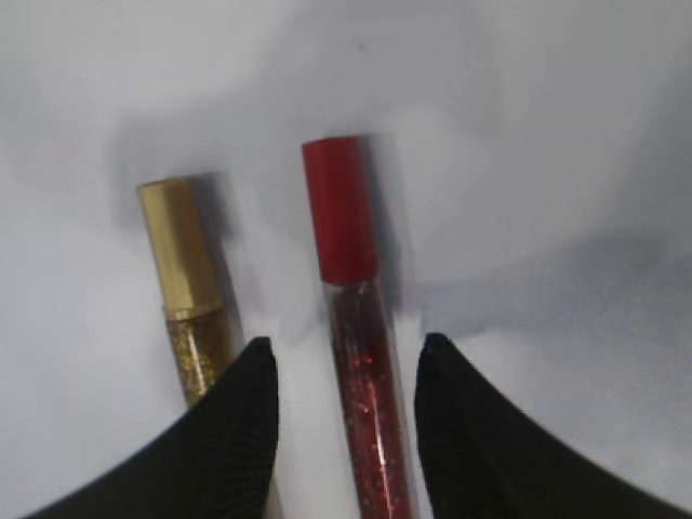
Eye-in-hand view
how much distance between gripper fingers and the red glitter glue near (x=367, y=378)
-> 1.0 centimeters.
